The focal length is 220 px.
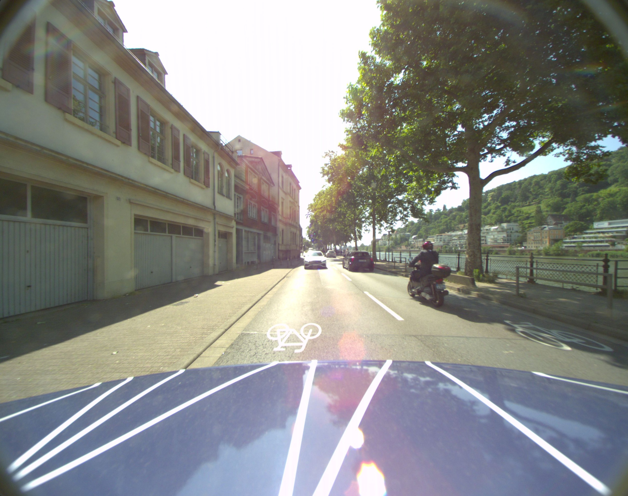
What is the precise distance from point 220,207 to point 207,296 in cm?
784

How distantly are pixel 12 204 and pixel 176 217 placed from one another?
499 cm

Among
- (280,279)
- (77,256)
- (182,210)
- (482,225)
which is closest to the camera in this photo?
(77,256)

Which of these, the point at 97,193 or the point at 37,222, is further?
the point at 97,193

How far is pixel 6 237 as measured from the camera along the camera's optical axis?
4.85m

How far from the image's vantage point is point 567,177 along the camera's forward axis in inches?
395

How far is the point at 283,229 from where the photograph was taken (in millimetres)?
32561

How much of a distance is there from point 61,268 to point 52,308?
1.04 meters

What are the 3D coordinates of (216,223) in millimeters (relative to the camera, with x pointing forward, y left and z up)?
(13639, 6088, 1693)

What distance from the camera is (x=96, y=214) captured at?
652cm

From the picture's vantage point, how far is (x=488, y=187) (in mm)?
9754

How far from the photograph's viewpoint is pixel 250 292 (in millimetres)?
8669

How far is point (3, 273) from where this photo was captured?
482 cm

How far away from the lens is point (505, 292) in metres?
8.10

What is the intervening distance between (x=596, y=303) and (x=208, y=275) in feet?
51.5

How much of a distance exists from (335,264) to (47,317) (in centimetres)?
1972

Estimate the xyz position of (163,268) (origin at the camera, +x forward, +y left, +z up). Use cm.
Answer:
(955, 655, -79)

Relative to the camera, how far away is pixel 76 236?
20.5 ft

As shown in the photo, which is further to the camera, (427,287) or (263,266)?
(263,266)

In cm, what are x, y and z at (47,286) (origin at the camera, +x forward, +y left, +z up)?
(559, 678, -92)

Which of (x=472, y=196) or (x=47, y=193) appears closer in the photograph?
(x=47, y=193)

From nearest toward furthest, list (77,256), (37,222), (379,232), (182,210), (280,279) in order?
(37,222)
(77,256)
(182,210)
(280,279)
(379,232)

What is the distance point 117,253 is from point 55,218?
1684 mm
